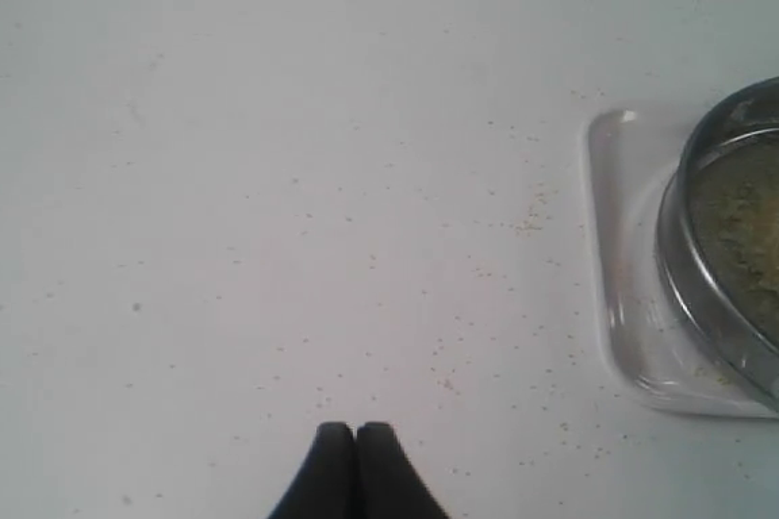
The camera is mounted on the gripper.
Straight-line distance, gripper fingertips to the white tray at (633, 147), in cm? Roughly is fine.
Around 36 centimeters.

